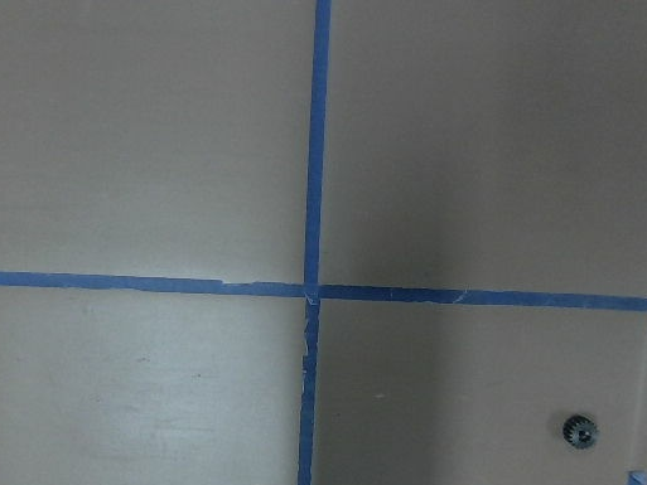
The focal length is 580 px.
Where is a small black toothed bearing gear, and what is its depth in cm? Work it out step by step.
Position in the image: (582, 433)
Opposite edges: (564, 424), (595, 439)
Size in the image = √((595 − 564)² + (439 − 424)²) = 34 px
Physical size ≈ 2.4 cm
Depth = focal length × physical size ÷ size in the image = 580 × 2.4 ÷ 34 = 40.9 cm
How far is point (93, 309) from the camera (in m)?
0.42
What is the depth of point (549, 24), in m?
0.38
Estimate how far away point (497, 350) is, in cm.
41.4
